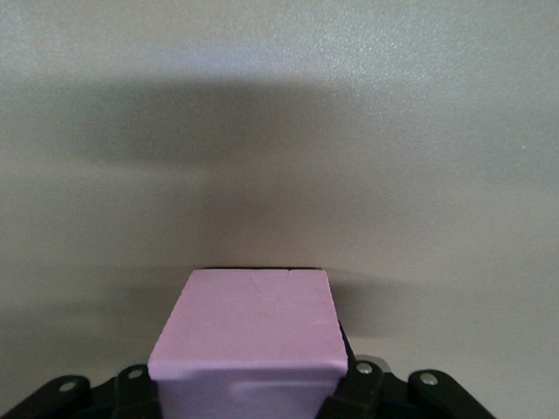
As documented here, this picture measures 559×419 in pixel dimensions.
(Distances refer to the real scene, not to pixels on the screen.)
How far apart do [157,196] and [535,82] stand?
0.16 metres

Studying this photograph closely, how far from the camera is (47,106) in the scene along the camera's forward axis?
0.14 meters

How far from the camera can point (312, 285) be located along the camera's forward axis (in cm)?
14.4

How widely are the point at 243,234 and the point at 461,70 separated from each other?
0.11 meters

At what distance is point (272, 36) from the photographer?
4.94 inches

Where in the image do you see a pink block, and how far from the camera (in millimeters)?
(248, 328), 116 millimeters

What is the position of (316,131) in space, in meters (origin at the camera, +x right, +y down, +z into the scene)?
(0.014, -0.032, 0.137)

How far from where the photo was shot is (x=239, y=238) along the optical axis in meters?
0.15

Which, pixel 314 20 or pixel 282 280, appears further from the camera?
pixel 282 280

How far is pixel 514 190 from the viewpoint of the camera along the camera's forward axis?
0.14m

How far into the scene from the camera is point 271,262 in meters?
0.16

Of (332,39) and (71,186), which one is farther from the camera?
(71,186)

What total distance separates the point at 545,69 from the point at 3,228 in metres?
0.24

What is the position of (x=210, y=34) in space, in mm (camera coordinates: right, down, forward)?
(-26, -66, 126)

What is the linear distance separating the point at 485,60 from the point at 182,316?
0.484 feet

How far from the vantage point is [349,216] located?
148mm

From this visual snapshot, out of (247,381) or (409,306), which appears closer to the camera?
(247,381)

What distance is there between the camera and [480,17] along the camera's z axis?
12.1 centimetres
